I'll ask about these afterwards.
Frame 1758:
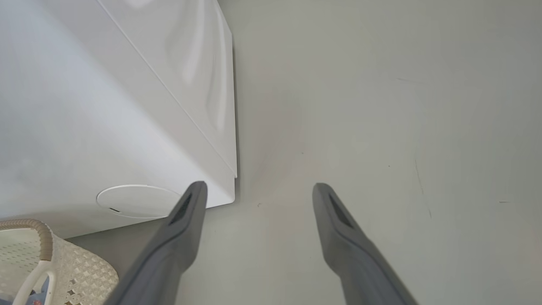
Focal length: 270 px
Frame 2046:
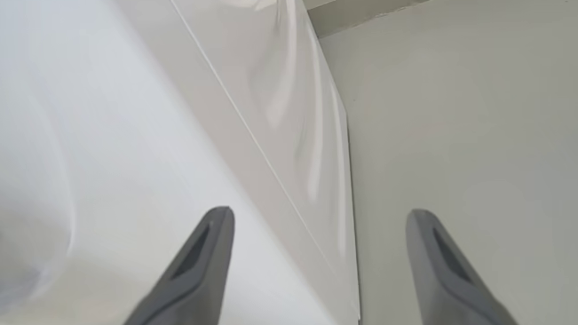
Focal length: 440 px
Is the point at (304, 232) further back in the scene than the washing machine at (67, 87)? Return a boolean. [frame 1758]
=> True
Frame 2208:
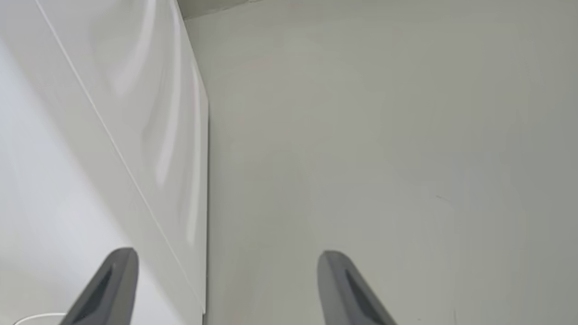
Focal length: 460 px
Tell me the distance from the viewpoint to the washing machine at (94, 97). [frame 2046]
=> About 220 millimeters
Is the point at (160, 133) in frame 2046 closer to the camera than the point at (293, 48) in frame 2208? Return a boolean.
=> True
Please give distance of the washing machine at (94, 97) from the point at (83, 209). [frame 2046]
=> About 94 millimeters
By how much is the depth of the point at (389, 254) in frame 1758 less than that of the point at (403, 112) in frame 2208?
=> 324 millimeters
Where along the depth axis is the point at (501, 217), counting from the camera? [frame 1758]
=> About 273 millimeters
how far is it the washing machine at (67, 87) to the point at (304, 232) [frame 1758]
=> About 278 millimeters
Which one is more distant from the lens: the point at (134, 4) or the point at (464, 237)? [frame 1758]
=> The point at (464, 237)
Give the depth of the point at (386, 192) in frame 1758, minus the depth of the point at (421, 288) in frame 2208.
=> -120 millimeters
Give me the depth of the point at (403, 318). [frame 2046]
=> About 449 millimeters
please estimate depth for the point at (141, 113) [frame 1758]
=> About 205 millimeters
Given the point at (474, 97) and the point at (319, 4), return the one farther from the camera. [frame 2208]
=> The point at (319, 4)
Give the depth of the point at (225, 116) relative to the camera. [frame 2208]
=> About 670 millimeters
